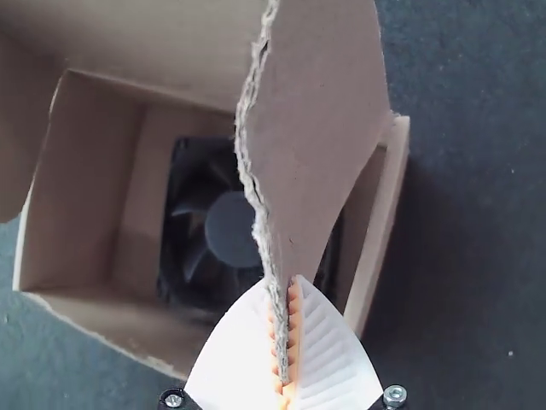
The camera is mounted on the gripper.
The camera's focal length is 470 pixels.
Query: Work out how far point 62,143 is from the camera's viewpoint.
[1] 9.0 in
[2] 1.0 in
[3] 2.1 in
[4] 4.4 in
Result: 1
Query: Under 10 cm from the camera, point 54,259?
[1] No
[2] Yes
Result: 1
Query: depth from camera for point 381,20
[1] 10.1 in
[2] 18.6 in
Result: 1
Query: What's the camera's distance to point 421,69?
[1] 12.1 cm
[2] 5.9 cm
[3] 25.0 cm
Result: 3
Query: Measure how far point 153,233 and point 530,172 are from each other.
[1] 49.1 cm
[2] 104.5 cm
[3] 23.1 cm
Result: 3
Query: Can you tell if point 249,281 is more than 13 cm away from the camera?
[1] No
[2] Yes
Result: 2
